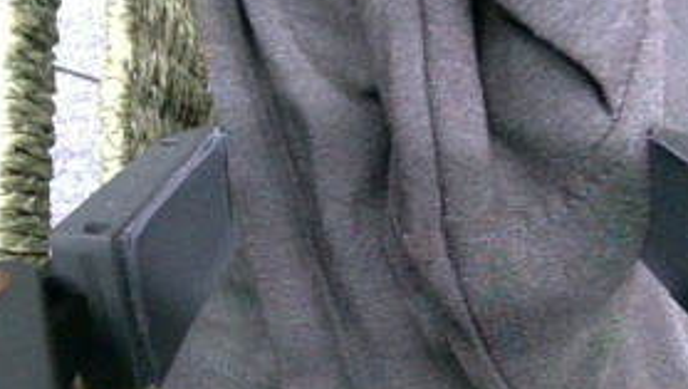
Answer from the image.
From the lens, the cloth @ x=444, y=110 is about 0.084 metres away.
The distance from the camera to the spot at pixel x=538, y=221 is 0.099 metres.
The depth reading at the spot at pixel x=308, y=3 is 0.098 metres.
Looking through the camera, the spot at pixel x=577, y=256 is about 0.087 metres away.
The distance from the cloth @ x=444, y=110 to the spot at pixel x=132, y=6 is 0.105 metres.
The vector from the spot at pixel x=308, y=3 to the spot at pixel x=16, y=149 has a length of 0.059 metres.
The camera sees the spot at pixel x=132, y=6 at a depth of 0.148 metres.
